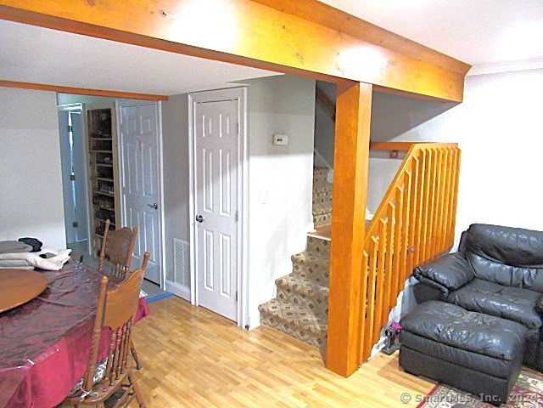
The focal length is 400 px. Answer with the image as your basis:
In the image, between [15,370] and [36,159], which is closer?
[15,370]

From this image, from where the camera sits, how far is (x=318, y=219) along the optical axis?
13.8 feet

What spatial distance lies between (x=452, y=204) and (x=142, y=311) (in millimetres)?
3058

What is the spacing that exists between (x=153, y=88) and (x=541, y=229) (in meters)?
3.68

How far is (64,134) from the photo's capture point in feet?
19.2

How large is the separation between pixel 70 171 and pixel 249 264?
12.4 ft

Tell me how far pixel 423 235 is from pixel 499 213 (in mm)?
902

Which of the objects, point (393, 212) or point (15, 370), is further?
point (393, 212)

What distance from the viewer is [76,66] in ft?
8.29

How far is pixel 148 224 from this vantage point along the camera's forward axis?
4605 mm

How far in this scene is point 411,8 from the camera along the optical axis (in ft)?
6.60

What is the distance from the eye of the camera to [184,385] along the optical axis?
2713mm

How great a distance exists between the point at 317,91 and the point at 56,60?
118 inches

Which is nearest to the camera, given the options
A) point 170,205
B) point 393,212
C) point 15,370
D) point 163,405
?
point 15,370

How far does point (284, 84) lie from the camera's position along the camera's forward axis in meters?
3.58

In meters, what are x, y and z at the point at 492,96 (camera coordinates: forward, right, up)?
(3.70, 2.04, 0.99)

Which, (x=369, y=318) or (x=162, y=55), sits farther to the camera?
(x=369, y=318)

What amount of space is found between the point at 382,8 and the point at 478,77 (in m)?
2.23

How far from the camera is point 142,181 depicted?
458cm

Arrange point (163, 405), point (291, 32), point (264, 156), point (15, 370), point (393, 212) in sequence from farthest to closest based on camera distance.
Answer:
1. point (264, 156)
2. point (393, 212)
3. point (163, 405)
4. point (291, 32)
5. point (15, 370)

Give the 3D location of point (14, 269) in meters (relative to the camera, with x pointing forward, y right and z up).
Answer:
(2.48, -1.59, -0.41)

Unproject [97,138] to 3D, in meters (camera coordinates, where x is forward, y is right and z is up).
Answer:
(5.31, -2.31, 0.86)

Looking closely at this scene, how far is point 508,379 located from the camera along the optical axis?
245cm
